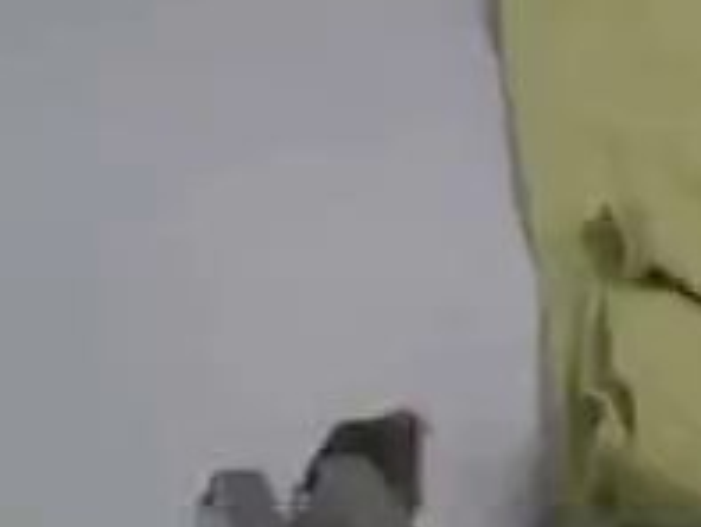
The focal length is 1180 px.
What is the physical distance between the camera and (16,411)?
0.804 feet

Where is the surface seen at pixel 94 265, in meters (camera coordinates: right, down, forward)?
(-0.057, 0.000, 0.282)

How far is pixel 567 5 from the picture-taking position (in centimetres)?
41.7

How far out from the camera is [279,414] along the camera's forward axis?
245mm

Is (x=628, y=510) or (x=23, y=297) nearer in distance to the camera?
(x=628, y=510)

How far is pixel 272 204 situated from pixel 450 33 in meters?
0.122

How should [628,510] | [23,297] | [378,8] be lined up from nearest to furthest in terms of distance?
1. [628,510]
2. [23,297]
3. [378,8]

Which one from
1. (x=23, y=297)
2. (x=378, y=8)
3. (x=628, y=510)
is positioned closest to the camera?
(x=628, y=510)

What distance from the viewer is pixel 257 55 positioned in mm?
374

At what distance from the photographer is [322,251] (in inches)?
11.46

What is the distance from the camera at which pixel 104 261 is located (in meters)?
0.284

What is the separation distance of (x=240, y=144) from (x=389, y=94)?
0.053 meters

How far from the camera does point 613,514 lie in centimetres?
22.4

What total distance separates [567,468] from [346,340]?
0.190ft

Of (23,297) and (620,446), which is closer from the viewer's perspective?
(620,446)

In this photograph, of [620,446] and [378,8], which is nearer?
[620,446]

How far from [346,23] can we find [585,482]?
0.212 metres

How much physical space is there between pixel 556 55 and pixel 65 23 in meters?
0.157

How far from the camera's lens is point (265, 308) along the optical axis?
273mm

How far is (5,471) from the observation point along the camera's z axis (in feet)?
0.762

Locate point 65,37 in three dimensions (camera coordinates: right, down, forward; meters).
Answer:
(-0.085, -0.070, 0.375)

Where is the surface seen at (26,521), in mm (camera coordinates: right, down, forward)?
(-55, 44, 222)

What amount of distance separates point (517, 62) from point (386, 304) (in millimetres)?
133
